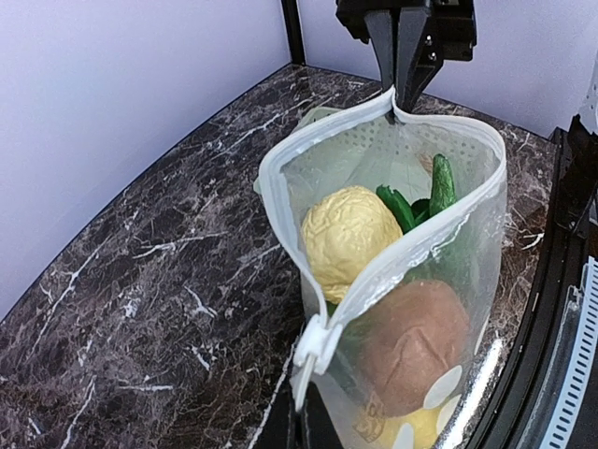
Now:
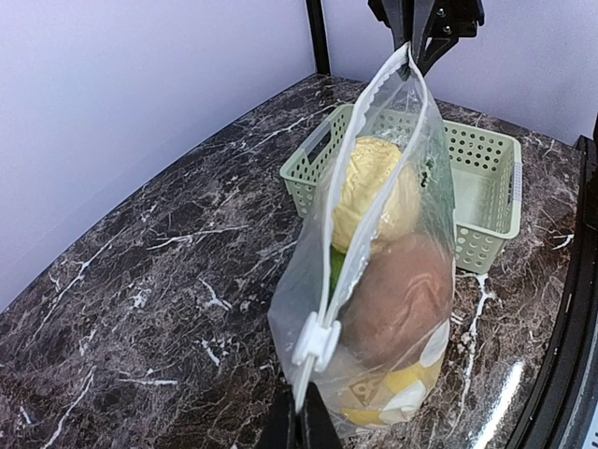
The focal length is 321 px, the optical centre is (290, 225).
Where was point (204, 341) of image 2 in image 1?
[194, 348]
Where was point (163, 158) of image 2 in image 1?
[141, 161]
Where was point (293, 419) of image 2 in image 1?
on the gripper
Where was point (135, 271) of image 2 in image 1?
[124, 281]
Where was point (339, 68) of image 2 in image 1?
[314, 57]
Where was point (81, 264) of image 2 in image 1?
[71, 274]
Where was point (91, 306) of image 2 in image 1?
[84, 317]
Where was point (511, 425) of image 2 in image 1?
[476, 418]
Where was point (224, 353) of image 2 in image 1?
[213, 358]
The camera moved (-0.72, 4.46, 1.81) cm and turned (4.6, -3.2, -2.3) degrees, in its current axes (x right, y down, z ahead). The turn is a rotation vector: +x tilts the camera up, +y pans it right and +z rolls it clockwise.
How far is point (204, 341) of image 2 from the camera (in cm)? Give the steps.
Same point in image 1: (194, 348)
Lens distortion: too large to triangulate
Depth by eye ≈ 35.0 cm
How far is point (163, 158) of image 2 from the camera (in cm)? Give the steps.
Same point in image 1: (141, 161)
Lens distortion: too large to triangulate
Depth by eye ≈ 64.2 cm
